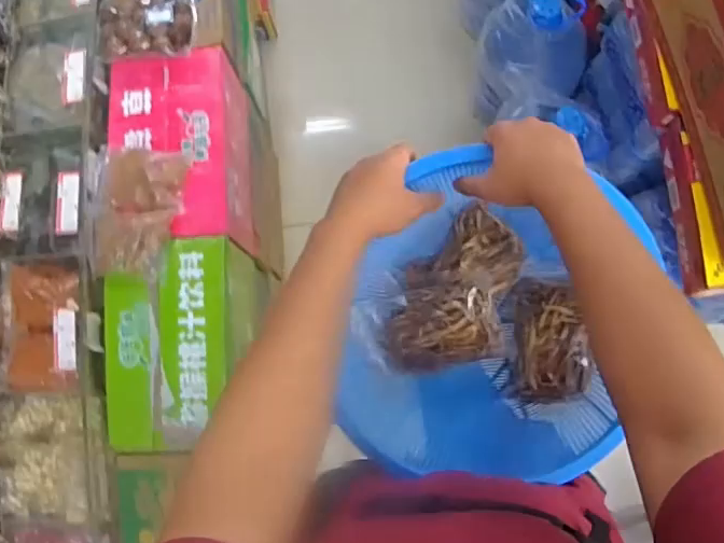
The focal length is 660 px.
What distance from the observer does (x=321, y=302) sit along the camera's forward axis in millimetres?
534

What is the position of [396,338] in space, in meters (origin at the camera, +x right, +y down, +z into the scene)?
(0.037, 0.073, 0.715)

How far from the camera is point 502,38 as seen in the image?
51.70 inches

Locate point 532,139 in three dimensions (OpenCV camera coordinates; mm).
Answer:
(154, -114, 571)

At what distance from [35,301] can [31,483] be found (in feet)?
0.935

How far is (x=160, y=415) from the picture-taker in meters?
0.915

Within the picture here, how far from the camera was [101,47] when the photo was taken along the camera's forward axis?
0.969 m

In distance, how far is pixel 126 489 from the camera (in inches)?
37.49

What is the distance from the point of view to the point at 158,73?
100.2 centimetres

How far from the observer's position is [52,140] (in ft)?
3.174

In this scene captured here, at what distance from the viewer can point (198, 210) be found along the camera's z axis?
0.958m

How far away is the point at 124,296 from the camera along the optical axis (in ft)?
3.087

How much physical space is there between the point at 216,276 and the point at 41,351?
11.30 inches

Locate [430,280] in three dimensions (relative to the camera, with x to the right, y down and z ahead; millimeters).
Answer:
(74, 10, 714)

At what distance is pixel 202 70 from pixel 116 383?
51.0 centimetres
